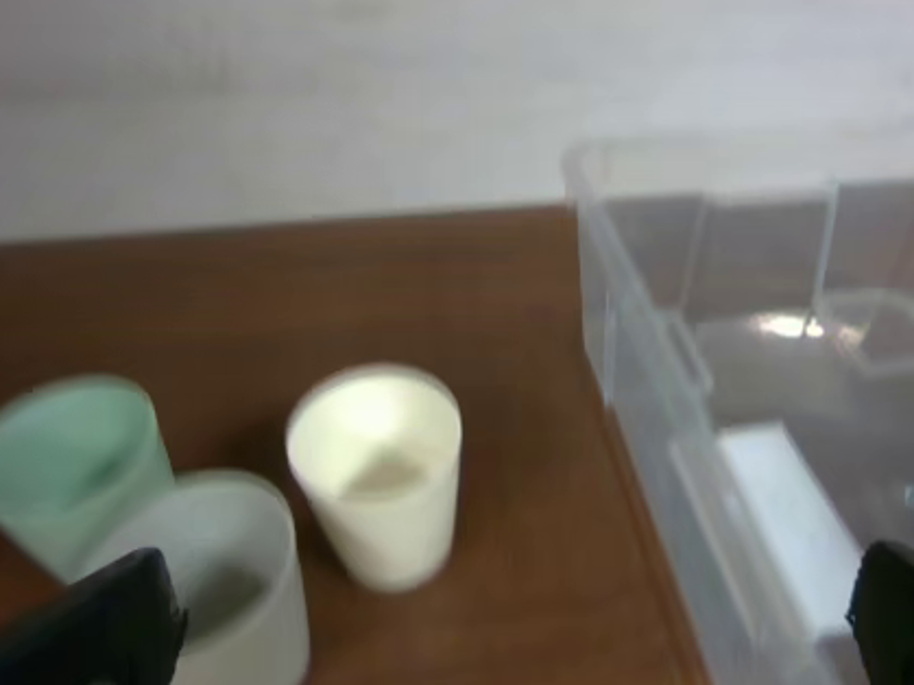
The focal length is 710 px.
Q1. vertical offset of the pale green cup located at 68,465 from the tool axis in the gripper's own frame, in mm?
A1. It's 139 millimetres down in the gripper's frame.

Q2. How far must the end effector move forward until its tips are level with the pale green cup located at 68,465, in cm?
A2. About 21.1 centimetres, forward only.

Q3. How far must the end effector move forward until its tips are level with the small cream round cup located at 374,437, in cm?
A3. About 22.7 centimetres, forward only.

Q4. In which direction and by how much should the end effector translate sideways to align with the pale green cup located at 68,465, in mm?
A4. 225 millimetres left, roughly.

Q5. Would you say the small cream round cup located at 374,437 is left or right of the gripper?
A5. I'd say left.

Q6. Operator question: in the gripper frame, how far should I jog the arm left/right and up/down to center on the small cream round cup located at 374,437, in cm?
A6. Move 7.6 centimetres left and 13.2 centimetres down.

